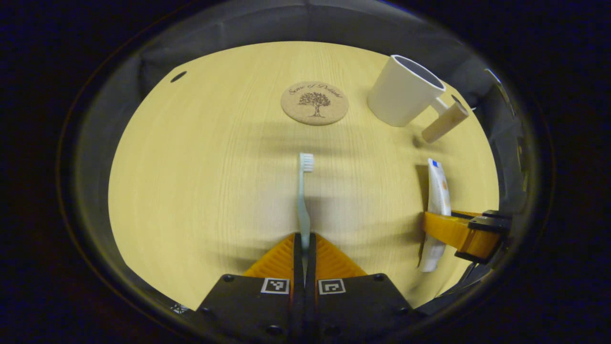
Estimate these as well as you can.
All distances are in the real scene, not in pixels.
The segment joining pixel <303, 269> and pixel <192, 116> has a length of 29.1cm.
Measured in 3D, the distance from pixel <233, 164> to pixel <253, 159> is 2.8cm.
The distance between the lens and pixel <215, 136> is 18.4cm.
Measured from the camera, the closer of pixel <289, 202> and pixel <303, 269> is pixel <303, 269>.
The estimated depth of pixel <202, 202> from the camera is 16.1cm.
The distance from the camera to pixel <192, 116> is 19.3cm.
The 3D distance between pixel <202, 202> and pixel <215, 136> comes to 10.5cm.
